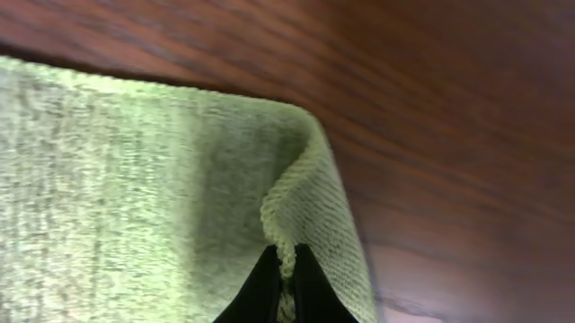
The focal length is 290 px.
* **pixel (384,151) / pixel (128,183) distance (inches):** 3.6
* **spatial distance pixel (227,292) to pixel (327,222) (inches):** 1.8
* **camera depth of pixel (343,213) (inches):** 4.4
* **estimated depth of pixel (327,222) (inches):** 4.3
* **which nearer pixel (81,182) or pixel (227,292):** pixel (81,182)
